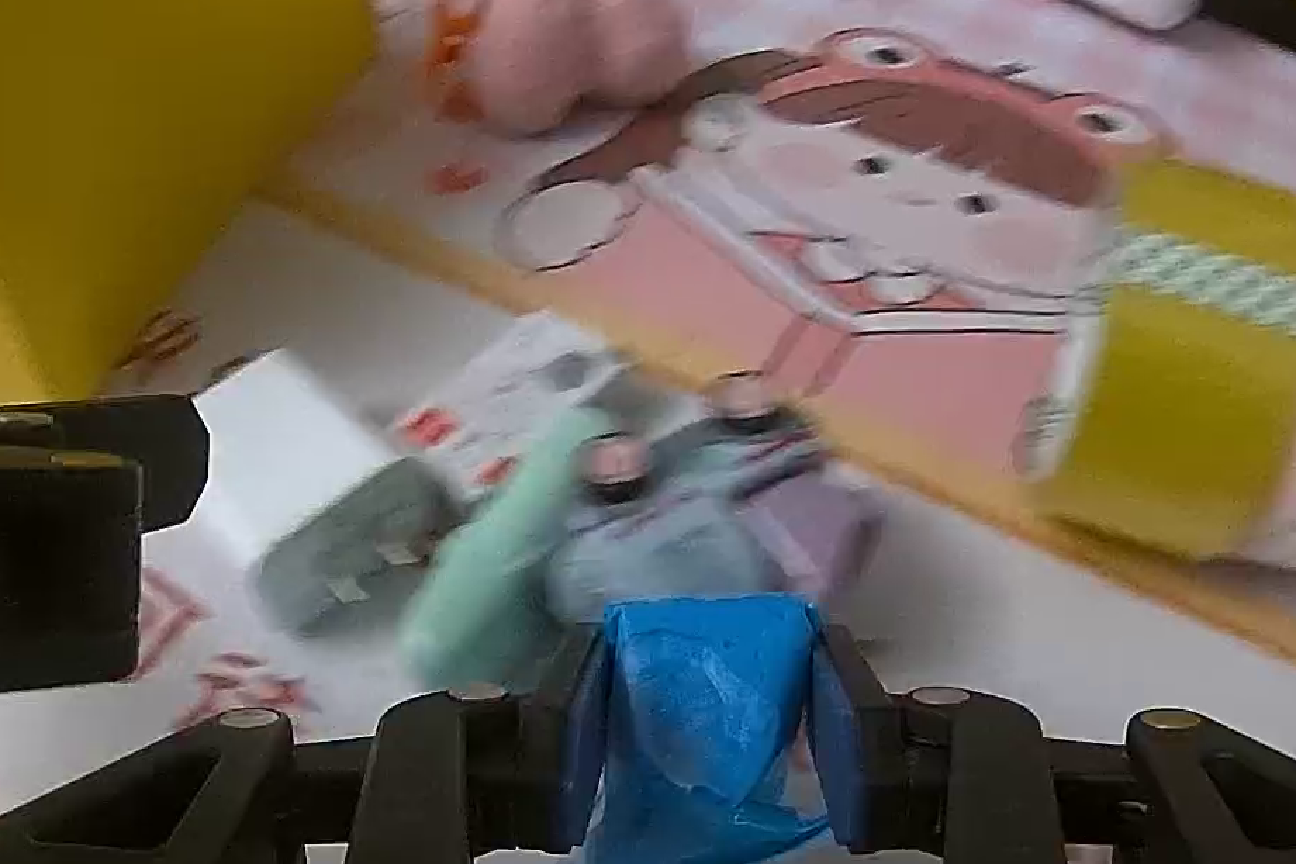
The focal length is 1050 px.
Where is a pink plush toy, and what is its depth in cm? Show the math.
Location: (563, 33)
Edge pixels: (450, 64), (676, 2)
Size in pixels = √((676 - 450)² + (64 - 2)²) = 234 px
Physical size ≈ 7.9 cm
Depth = focal length × physical size / size in pixels = 1050 × 7.9 / 234 = 35.4 cm
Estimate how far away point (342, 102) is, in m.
0.361
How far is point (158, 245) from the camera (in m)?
0.273
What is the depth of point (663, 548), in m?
0.183
